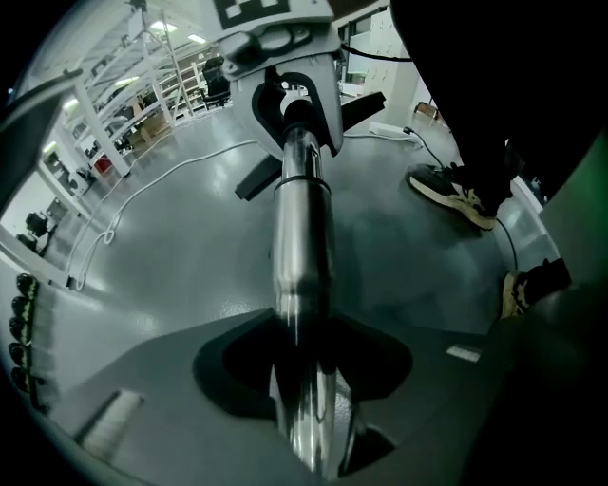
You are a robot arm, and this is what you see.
(1) What's the range from the camera to the flat black plastic floor nozzle at pixel (258, 177)? Give it in cm.
Solution: It's roughly 18.7 centimeters from the lens.
(2) what is distance of the surface at (374, 198) to the camera
Give it in cm.
Solution: It's about 29.7 centimeters away.
(3) Find the distance between the surface at (331, 123) and the camera. Give it in cm.
Solution: Depth: 11.1 centimeters.
(4) the surface at (214, 147) vs the surface at (225, 236), which is further away
Solution: I'd go with the surface at (214, 147).
